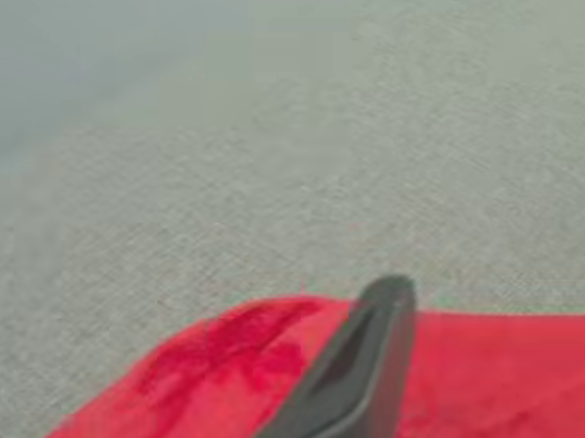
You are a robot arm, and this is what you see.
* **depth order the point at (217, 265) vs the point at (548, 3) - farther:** the point at (548, 3)
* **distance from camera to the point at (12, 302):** 320 mm
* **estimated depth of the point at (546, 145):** 369 mm
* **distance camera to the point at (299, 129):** 395 mm
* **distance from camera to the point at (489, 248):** 316 mm
